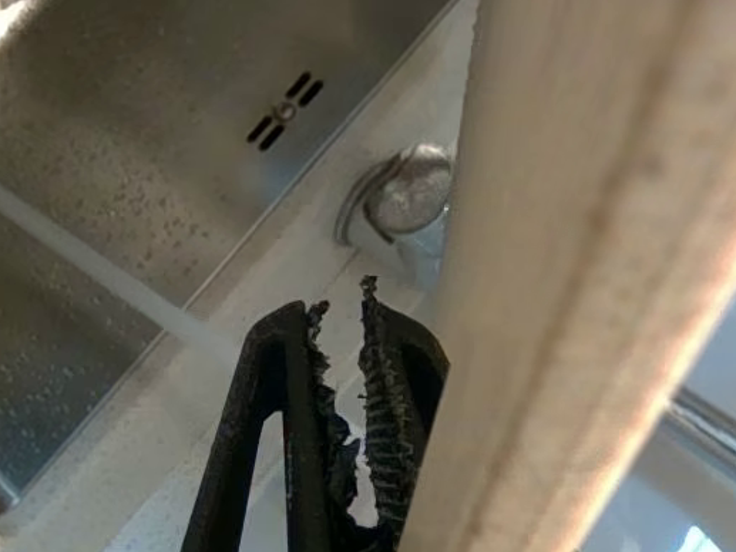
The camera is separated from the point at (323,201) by 484 mm.
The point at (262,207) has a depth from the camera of 479 mm.
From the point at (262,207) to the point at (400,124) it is 85 mm.
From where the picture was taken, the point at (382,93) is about 493 mm away.
